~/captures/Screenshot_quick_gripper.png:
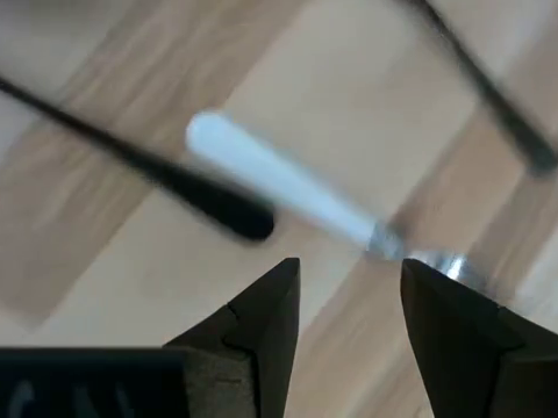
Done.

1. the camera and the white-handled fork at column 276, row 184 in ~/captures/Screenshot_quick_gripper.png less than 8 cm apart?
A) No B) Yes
A
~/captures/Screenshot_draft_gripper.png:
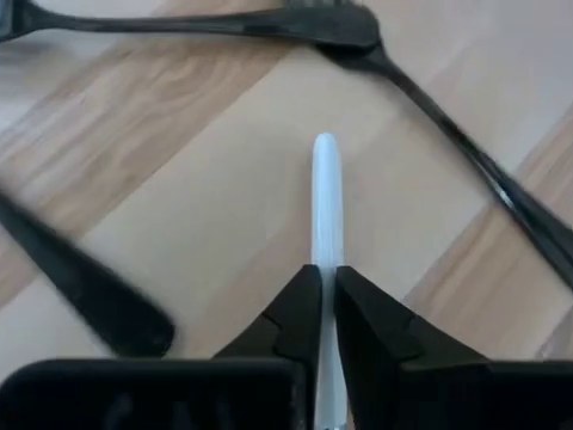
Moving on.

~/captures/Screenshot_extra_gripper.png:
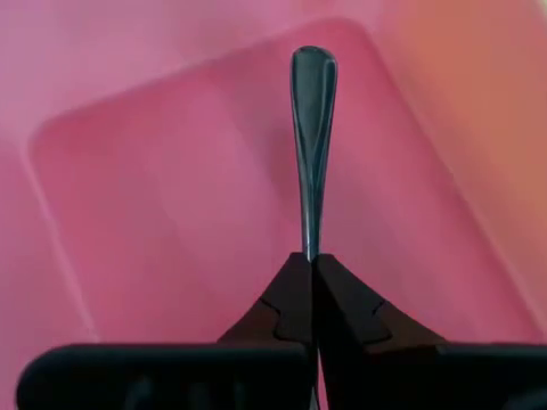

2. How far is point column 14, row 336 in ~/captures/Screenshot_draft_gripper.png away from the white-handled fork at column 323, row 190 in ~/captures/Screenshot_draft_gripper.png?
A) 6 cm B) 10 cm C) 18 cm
B
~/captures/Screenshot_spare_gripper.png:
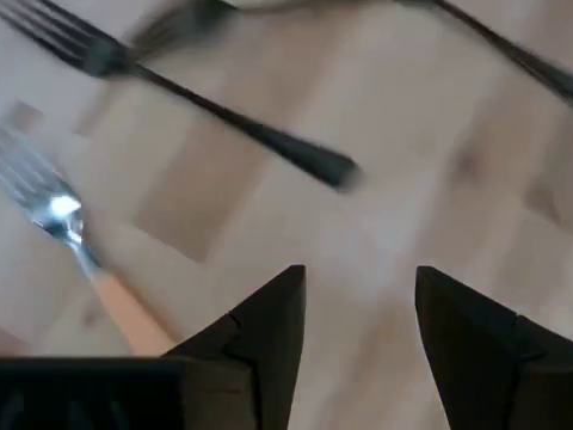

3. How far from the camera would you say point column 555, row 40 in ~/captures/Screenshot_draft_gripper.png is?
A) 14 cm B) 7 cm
A
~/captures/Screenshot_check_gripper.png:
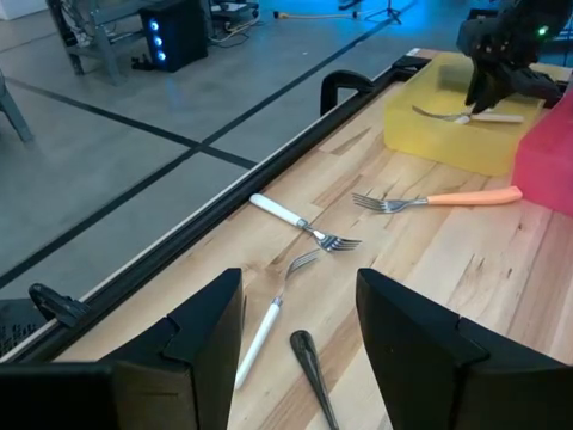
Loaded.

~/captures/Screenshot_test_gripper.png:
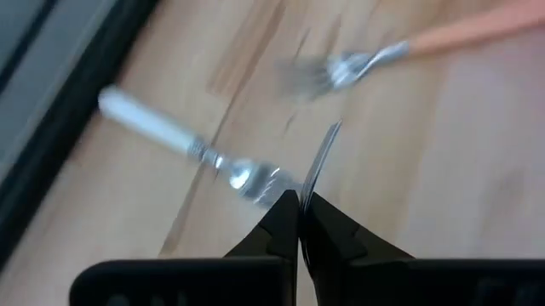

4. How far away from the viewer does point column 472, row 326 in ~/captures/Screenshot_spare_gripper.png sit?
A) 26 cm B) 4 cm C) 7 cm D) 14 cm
C
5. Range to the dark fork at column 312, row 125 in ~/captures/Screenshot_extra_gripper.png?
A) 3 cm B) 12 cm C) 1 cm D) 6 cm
B
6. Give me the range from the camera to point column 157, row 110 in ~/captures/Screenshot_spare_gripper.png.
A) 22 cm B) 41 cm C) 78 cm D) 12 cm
A
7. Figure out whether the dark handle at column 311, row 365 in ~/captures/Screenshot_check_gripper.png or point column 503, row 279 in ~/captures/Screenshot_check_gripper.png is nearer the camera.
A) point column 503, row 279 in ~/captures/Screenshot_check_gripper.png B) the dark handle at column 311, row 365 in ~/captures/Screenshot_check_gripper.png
B
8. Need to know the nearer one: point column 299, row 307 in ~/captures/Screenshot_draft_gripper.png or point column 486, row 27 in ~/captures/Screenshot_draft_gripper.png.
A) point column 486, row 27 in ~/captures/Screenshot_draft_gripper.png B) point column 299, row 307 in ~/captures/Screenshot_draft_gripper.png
B
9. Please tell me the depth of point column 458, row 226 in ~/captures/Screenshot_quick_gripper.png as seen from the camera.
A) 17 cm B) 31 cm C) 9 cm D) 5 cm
A
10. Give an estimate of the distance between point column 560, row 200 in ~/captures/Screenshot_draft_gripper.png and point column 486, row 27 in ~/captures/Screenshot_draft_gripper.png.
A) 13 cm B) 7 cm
B
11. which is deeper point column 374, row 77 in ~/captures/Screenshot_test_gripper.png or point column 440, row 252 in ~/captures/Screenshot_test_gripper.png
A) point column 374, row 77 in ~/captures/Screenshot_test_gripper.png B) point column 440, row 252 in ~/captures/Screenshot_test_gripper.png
A
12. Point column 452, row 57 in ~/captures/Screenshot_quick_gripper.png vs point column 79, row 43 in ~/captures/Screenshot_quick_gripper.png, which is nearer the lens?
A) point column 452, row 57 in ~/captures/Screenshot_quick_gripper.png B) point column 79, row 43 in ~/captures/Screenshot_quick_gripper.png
B
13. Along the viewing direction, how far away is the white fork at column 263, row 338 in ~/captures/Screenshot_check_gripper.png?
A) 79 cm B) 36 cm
B
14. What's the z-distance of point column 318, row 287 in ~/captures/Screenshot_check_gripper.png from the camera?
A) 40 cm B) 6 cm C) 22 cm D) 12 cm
A
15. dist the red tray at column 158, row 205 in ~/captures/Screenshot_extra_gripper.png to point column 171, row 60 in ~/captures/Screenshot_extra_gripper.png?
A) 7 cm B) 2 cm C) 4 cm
A
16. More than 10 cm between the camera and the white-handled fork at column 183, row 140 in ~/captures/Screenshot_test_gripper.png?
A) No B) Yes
B
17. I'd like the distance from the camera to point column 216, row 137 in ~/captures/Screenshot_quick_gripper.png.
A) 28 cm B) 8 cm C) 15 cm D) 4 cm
C
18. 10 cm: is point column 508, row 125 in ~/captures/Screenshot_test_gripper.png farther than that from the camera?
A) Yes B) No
A
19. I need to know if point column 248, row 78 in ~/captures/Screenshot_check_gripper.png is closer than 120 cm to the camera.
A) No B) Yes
A
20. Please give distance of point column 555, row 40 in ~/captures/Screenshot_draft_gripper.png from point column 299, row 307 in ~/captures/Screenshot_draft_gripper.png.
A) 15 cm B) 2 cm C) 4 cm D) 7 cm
A
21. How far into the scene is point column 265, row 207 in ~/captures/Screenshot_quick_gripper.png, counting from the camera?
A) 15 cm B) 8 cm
A
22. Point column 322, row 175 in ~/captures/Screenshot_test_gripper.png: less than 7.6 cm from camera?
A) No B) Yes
A
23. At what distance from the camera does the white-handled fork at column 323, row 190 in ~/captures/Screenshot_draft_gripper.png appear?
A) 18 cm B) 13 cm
B
